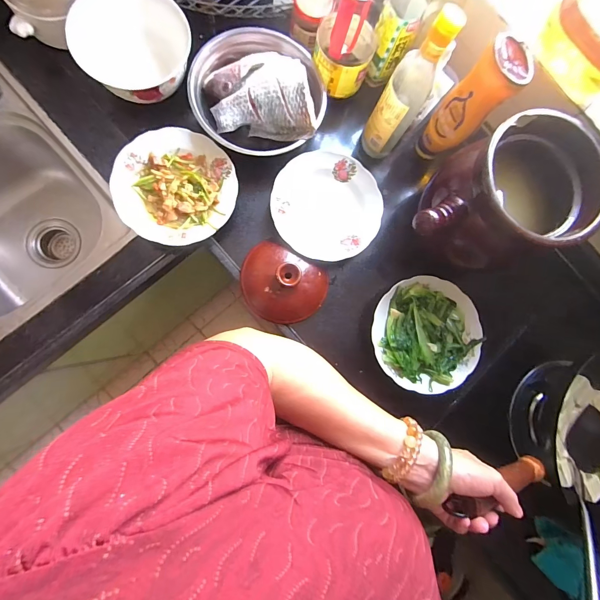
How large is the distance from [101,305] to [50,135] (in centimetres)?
32.9

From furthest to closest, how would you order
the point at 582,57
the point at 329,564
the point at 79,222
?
the point at 79,222 → the point at 582,57 → the point at 329,564

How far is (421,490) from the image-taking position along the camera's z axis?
0.340 metres

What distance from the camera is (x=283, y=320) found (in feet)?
1.914

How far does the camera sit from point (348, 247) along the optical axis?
590mm

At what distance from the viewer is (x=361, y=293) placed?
622mm

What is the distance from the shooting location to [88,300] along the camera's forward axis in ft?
1.808

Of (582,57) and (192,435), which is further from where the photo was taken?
(582,57)

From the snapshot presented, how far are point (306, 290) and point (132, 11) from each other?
0.554 meters

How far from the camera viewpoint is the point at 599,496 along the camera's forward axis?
21.33 inches

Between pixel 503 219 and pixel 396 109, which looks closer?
pixel 503 219

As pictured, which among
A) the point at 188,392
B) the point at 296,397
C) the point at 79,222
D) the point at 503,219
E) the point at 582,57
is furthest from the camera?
the point at 79,222

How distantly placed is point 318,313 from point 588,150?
473 mm

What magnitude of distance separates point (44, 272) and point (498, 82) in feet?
3.017

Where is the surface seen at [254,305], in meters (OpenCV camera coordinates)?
(-0.080, 0.009, 0.578)

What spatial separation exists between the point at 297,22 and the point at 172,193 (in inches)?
15.19

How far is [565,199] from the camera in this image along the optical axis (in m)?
0.505

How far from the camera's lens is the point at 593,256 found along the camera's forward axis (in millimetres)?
647

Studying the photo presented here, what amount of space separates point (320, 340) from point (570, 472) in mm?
456

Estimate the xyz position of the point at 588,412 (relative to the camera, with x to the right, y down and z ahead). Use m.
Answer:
(0.505, 0.197, 0.574)

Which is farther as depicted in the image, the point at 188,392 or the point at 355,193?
the point at 355,193

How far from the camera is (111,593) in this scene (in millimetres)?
94

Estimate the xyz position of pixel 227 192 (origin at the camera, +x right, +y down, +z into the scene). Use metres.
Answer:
(-0.125, -0.187, 0.568)
